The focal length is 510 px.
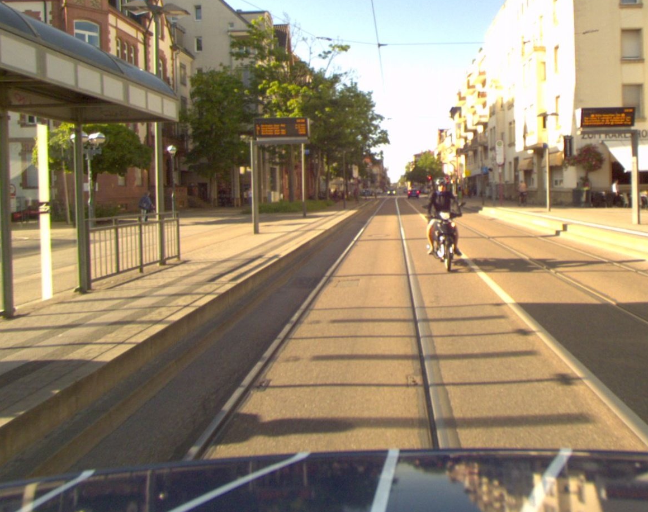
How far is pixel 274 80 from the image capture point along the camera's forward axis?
30.5 m

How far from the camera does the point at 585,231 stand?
12689 mm

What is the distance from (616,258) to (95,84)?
984 cm

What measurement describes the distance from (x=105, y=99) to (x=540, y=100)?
33.8 m

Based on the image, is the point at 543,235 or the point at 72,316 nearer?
the point at 72,316

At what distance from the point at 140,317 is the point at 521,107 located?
134ft

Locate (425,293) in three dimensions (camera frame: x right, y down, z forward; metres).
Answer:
(1.63, 0.57, 7.94)

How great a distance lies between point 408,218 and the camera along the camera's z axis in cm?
2538

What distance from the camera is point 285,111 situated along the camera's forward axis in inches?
1308

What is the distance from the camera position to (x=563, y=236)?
13795 mm

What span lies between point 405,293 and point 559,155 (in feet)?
89.3

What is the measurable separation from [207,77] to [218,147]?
540 centimetres

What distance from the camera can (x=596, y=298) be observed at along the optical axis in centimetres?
691

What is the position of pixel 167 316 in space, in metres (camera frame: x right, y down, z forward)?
(-1.65, 0.63, 6.03)

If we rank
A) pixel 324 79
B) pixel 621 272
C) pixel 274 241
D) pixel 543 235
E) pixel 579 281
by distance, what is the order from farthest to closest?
1. pixel 324 79
2. pixel 543 235
3. pixel 274 241
4. pixel 621 272
5. pixel 579 281

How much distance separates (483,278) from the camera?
8.65 m

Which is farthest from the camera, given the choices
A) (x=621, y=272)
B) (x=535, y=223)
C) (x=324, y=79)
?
(x=324, y=79)

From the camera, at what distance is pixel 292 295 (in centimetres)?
839

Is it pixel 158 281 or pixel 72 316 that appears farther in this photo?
pixel 158 281

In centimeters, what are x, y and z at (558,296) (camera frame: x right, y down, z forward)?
(345, 60, 712)

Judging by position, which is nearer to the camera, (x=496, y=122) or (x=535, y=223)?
(x=535, y=223)

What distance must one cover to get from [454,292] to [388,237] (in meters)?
9.15

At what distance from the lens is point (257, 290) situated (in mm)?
7813
